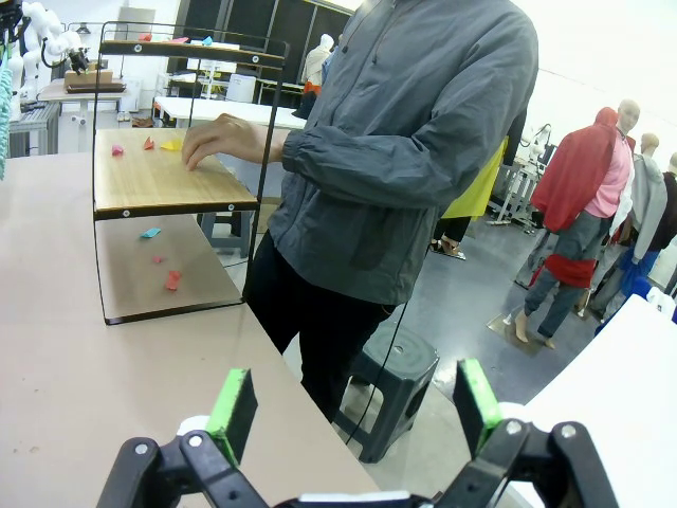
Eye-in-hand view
- Find the depth of pixel (459,134). Use cm. Round it. Just the number.
= 47
- Find the depth of pixel (462,32). Use cm. Round it. Just the number.
= 46
- Find the depth of pixel (502,115). Use cm. Round it. Just the number.
= 47
- Find the depth of pixel (170,325). Use cm. Round it. Just the number.
= 47
- Find the depth of pixel (222,303). Use cm. Round it. Just the number.
= 54
- Find the depth of pixel (541,348). Use cm. Round it. Just the number.
= 223
